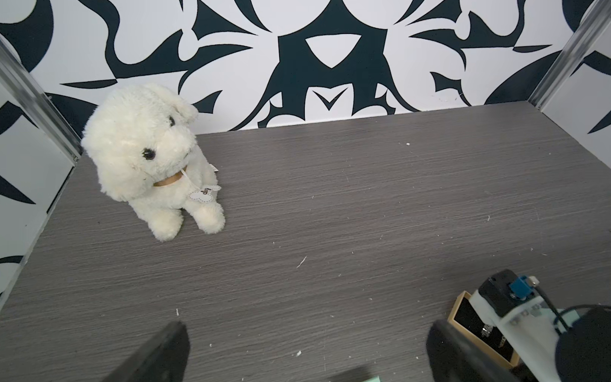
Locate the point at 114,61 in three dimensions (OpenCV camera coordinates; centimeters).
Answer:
(-37.2, -23.6, 48.9)

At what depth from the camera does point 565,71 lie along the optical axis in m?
0.666

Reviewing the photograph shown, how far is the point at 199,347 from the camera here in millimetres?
324

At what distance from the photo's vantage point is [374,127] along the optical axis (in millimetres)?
628

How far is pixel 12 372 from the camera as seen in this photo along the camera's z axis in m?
0.306

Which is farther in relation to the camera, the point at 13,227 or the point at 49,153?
the point at 49,153

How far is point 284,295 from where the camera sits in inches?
14.45

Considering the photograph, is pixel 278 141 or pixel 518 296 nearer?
pixel 518 296

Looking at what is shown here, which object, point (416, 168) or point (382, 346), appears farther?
point (416, 168)

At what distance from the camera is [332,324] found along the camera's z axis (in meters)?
0.344

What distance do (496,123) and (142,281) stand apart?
0.828 m

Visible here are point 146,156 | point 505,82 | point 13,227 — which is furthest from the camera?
point 505,82

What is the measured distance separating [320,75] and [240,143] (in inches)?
9.28

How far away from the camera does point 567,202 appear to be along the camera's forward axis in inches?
19.05

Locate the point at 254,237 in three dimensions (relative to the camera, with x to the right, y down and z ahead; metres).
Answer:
(-0.086, 0.073, 0.427)

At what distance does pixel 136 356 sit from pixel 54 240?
0.511 meters

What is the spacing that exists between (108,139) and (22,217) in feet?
1.207

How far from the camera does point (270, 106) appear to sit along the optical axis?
616mm

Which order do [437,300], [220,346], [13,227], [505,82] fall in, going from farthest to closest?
1. [505,82]
2. [13,227]
3. [437,300]
4. [220,346]

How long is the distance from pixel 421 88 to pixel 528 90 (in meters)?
0.341

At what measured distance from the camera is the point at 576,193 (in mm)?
499

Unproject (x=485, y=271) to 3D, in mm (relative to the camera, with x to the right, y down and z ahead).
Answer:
(280, 117, 396)

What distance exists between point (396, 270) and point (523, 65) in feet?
2.162
